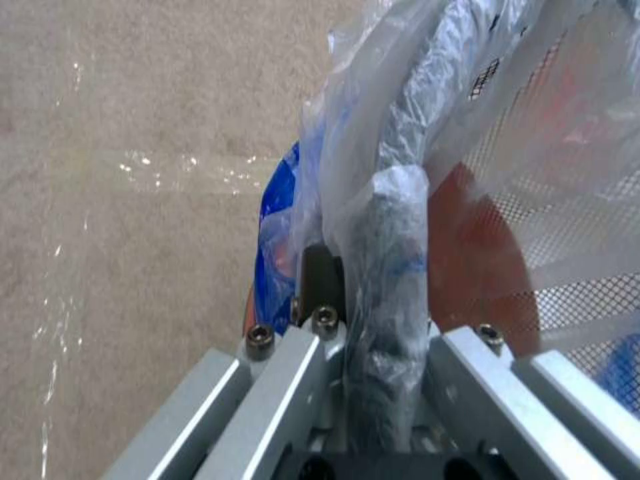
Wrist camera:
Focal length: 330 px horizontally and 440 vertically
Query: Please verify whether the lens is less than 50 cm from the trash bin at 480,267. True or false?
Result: true
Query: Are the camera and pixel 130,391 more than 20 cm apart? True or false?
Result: true
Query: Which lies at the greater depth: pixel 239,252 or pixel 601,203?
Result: pixel 239,252
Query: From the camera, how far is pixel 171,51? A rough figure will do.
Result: 45 cm
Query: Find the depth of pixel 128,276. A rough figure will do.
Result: 36 cm
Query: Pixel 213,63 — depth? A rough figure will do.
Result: 47 cm
